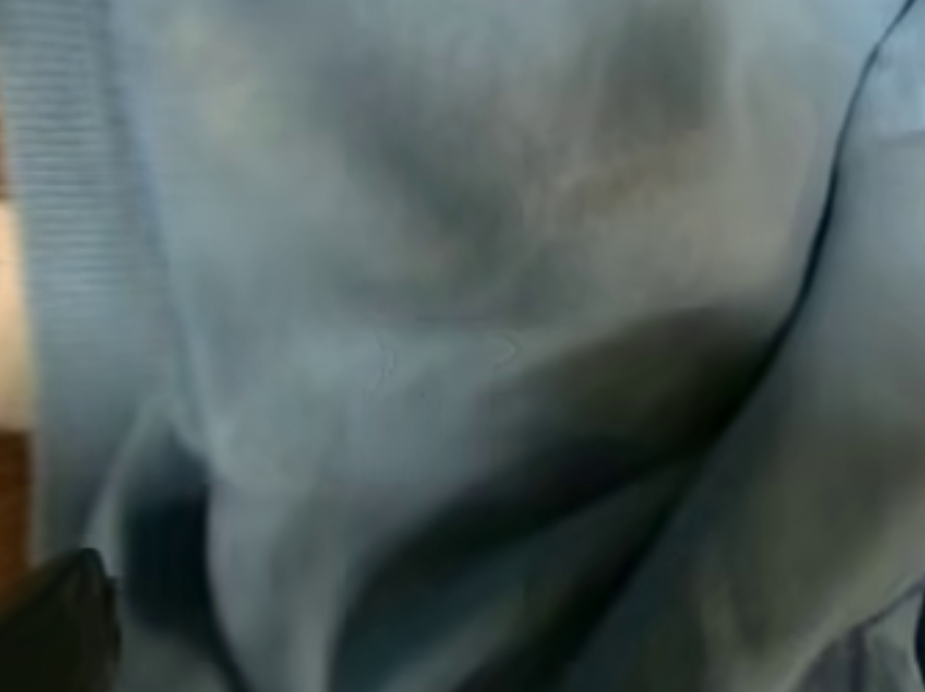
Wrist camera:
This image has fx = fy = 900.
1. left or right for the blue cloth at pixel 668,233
Right.
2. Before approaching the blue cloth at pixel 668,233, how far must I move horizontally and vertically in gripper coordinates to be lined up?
2.0 cm to the right, 2.5 cm up.
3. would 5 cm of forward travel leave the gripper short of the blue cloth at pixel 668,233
No.
